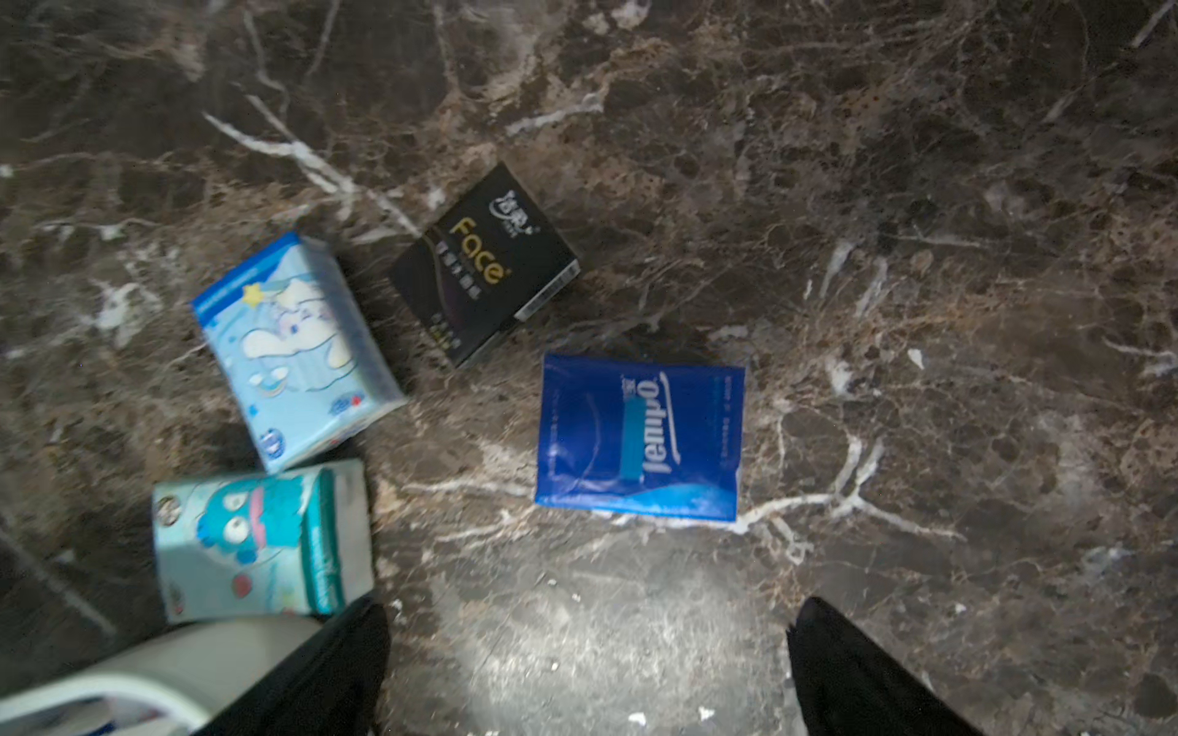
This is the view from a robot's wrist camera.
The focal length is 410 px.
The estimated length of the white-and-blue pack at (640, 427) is 7.2 centimeters.
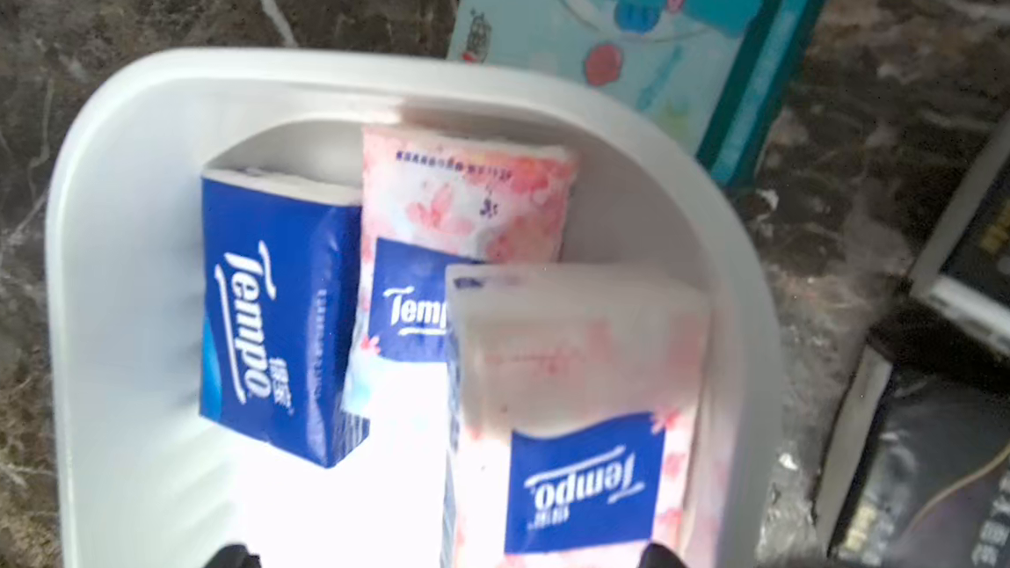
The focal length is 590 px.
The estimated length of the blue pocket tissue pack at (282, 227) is 7.2 centimeters.
